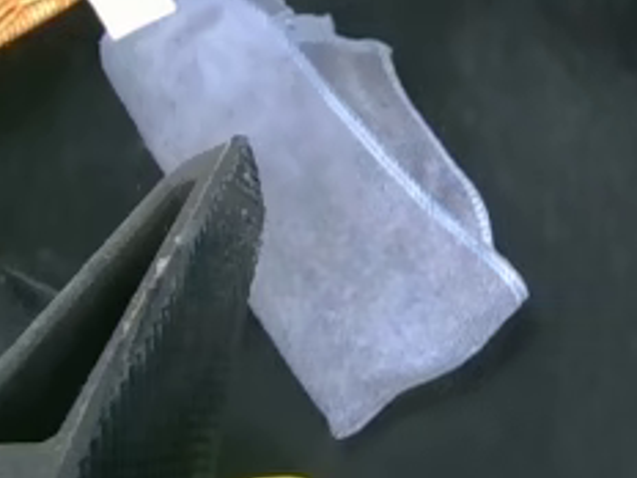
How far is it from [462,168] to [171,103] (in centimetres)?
12.2

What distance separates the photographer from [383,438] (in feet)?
1.07

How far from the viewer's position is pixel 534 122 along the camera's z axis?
40.0cm

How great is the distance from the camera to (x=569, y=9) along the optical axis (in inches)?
17.08

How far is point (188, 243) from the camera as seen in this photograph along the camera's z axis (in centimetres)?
10.0

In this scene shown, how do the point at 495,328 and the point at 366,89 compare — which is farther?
the point at 366,89

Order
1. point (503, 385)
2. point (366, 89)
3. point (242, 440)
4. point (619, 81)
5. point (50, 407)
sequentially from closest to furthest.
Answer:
1. point (50, 407)
2. point (242, 440)
3. point (503, 385)
4. point (366, 89)
5. point (619, 81)

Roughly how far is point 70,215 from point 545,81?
21.6 centimetres

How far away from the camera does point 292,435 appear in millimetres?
320

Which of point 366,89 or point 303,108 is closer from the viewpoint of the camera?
point 303,108

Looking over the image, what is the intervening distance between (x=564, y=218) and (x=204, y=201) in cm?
30.2

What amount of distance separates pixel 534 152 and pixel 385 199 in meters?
0.09

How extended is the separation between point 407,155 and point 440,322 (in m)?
0.08

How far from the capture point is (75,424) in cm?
7.9

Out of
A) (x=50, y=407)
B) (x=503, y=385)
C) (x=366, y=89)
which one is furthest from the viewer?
(x=366, y=89)

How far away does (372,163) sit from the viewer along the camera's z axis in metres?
0.35

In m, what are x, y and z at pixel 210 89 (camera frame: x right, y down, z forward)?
(-0.038, -0.056, 0.343)

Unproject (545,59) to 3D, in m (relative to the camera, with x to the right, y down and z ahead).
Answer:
(0.110, -0.088, 0.417)

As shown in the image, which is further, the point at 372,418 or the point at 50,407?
the point at 372,418

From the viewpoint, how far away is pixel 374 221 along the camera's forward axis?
0.34 m

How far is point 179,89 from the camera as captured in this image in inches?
13.45

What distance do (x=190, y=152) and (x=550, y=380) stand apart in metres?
0.16

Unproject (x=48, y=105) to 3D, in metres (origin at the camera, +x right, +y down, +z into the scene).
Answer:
(-0.097, -0.050, 0.354)
